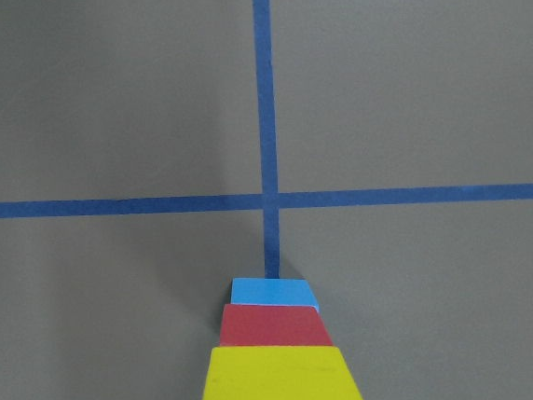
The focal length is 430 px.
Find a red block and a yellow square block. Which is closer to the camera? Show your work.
Red block: pixel (248, 325), depth ≈ 21.0 cm
Yellow square block: pixel (265, 392), depth ≈ 14.5 cm
Depths: 14.5 < 21.0
Closer: yellow square block
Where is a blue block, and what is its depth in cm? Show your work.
Pixel: (251, 291)
Edges: (232, 289), (313, 295)
Apparent size = √((313 − 232)² + (295 − 289)²) = 81 px
Actual size ≈ 4.8 cm
Depth = focal length × actual size ÷ apparent size = 430 × 4.8 ÷ 81 = 25.5 cm
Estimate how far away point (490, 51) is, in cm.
26.3
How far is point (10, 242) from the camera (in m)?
0.274
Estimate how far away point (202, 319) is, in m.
0.284
